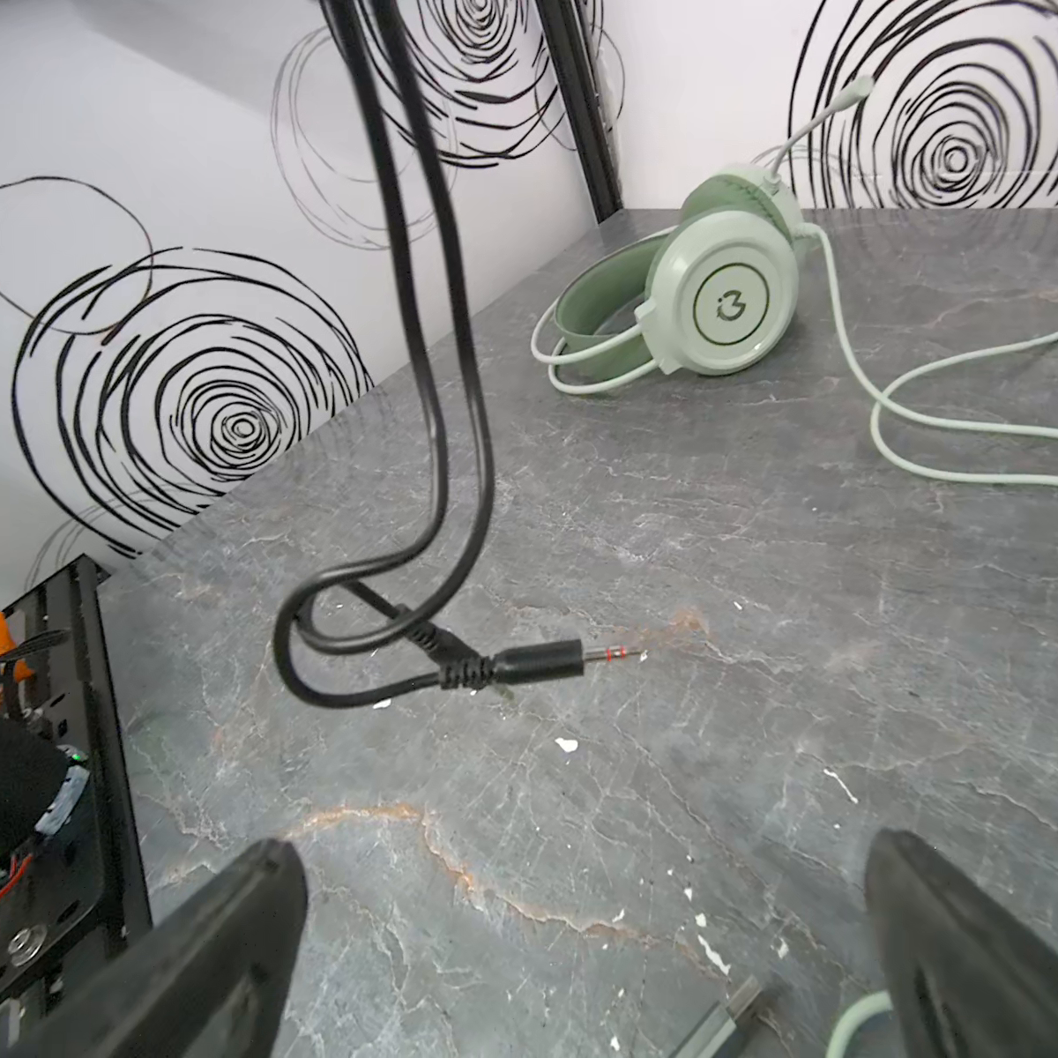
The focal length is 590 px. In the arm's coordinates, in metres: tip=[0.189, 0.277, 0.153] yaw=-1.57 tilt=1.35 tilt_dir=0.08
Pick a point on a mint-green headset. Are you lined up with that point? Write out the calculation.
Mint-green headset: at (727, 294)
Spot straight below the gripper: below the image
Offset right in the image ≈ 0.080 m
Offset up in the image ≈ 0.353 m
Image right, in the arm's axes = (cos(yaw), sin(yaw)) = (cos(-1.57), sin(-1.57)) = (0.001, -1.000)
Image up, in the arm's axes = (-sin(yaw), cos(yaw)) = (1.000, 0.001)
Move = offset right × image right + offset up × image up = 0.080 × (0.001, -1.000) + 0.353 × (1.000, 0.001) = (0.353, -0.080) m
Goal = tip + move = (0.189, 0.277) + (0.353, -0.080) = (0.542, 0.197) m
Distance to move = √(0.353² + (-0.080)²) = 0.362 m
Lined up (within 0.02 m)? 0.362 ≥ 0.02, so no
